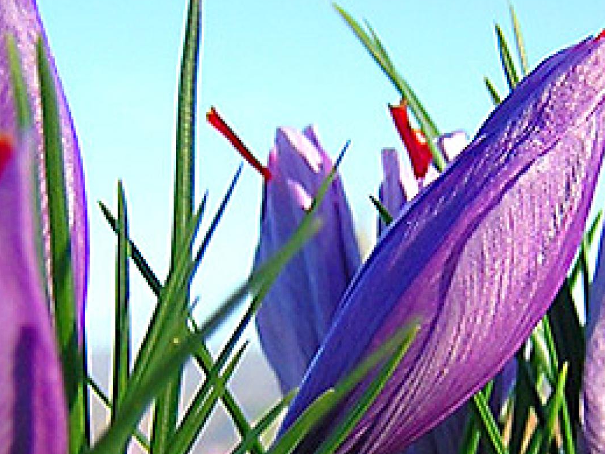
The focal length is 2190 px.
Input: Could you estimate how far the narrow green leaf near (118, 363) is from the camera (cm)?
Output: 18.0
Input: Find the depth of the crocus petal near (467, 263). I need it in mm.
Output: 170
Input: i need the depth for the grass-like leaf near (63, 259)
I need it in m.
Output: 0.165
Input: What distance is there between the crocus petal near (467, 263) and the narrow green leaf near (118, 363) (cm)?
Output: 3.1
